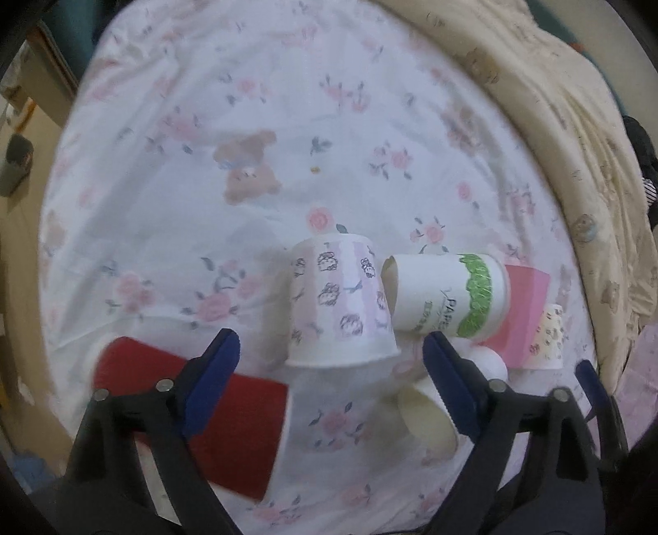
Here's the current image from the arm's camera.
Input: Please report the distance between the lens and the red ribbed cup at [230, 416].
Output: It's roughly 10.3 centimetres from the lens.
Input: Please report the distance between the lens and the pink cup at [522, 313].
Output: It's roughly 18.0 centimetres from the lens.
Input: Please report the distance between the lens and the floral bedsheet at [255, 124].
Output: It's roughly 18.4 centimetres from the lens.
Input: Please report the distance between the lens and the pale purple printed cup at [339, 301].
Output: It's roughly 12.8 centimetres from the lens.
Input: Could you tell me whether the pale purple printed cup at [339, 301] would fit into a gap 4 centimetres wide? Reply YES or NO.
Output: NO
